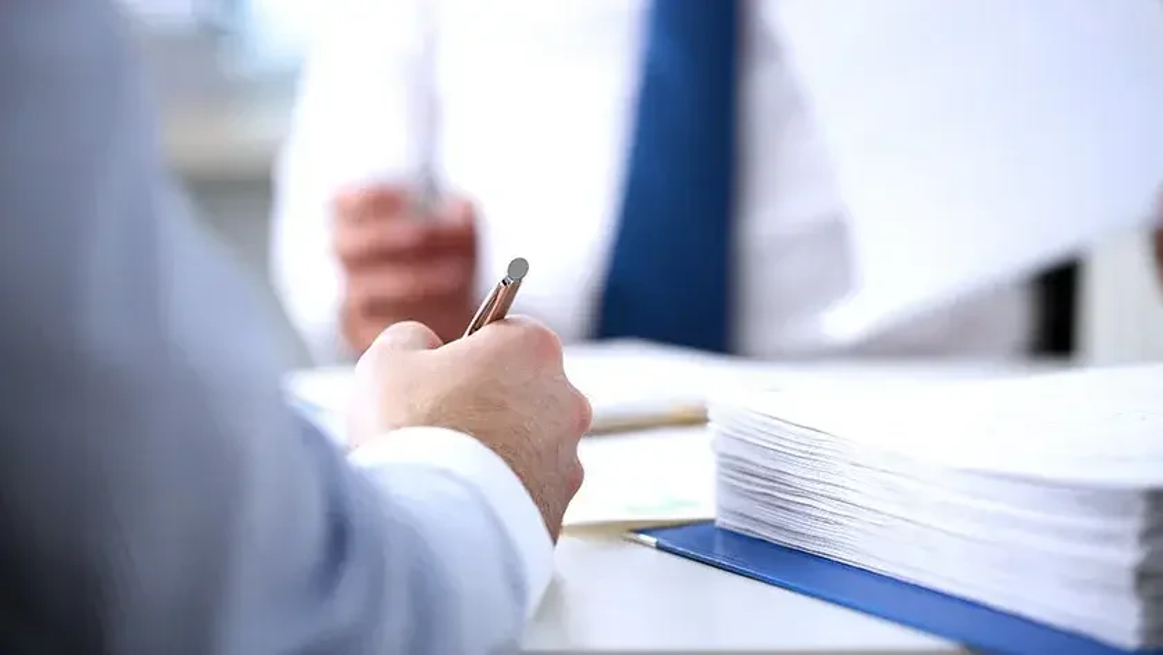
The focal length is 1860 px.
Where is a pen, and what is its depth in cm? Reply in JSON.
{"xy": [500, 297], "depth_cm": 74.6}
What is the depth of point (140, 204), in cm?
55.0
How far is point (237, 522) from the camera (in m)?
0.558
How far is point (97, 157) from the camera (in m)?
0.546
